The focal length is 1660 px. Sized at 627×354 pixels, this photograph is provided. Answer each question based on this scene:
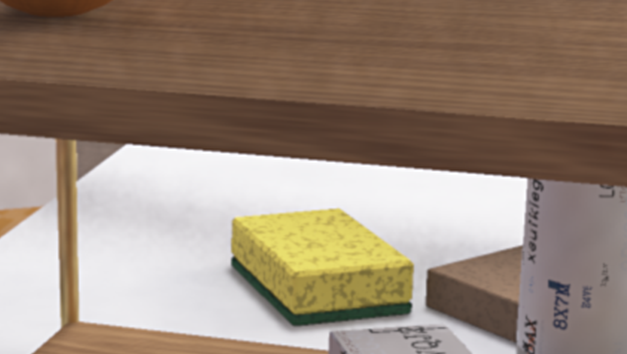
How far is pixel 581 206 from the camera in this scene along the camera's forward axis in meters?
0.70

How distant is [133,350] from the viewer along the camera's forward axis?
725 mm

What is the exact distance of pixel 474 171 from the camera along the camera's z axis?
0.41m

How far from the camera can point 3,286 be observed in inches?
33.36

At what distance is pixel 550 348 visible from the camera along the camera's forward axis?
2.370 feet

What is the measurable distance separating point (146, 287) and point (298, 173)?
0.791ft

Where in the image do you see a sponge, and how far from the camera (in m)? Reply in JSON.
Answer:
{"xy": [320, 266], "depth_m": 0.802}

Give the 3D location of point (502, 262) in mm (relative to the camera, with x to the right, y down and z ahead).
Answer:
(95, 43, 838)

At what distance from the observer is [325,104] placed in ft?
1.37

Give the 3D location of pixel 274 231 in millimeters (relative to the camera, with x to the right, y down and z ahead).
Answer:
(-20, 28, 856)

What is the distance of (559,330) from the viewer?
718 millimetres

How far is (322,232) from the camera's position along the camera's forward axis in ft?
2.81
